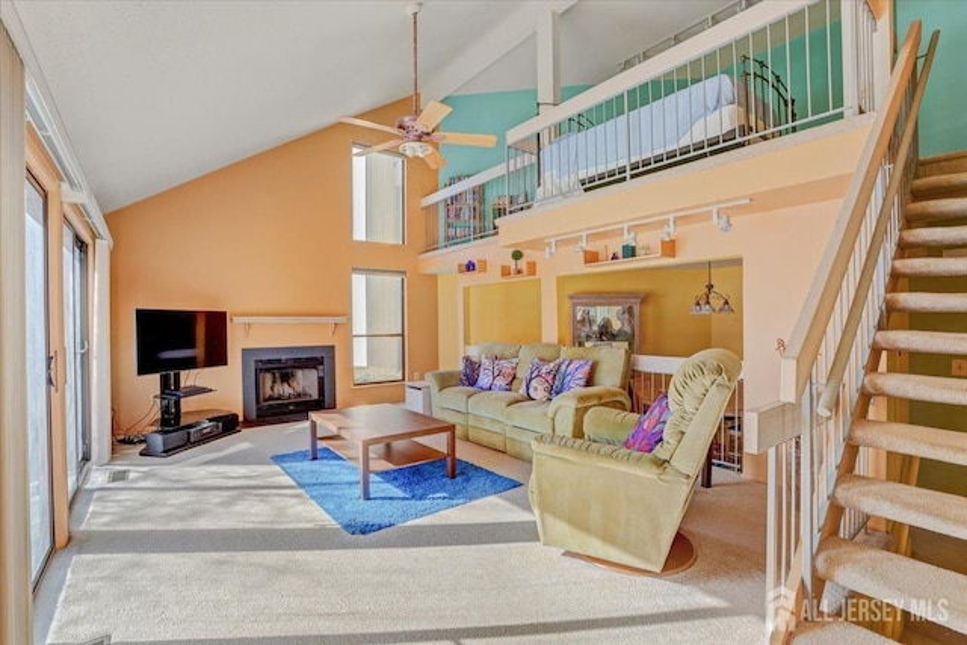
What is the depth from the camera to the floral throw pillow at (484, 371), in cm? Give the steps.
Edges: (490, 356), (482, 390)
Actual size across the view ≈ 39.2 cm
Apparent size = √((490 - 482)² + (390 - 356)²) = 35 px
Focal length ≈ 490 px
Depth = focal length × actual size / apparent size = 490 × 39.2 / 35 = 548.8 cm
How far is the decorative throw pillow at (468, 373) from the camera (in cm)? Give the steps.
Edges: (471, 356), (467, 386)
Actual size across the view ≈ 36.2 cm
Apparent size = √((471 - 467)² + (386 - 356)²) = 30 px
Depth = focal length × actual size / apparent size = 490 × 36.2 / 30 = 591.3 cm
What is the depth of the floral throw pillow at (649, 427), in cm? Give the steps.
Edges: (666, 394), (629, 450)
Actual size across the view ≈ 38.2 cm
Apparent size = √((666 - 629)² + (450 - 394)²) = 67 px
Depth = focal length × actual size / apparent size = 490 × 38.2 / 67 = 279.4 cm
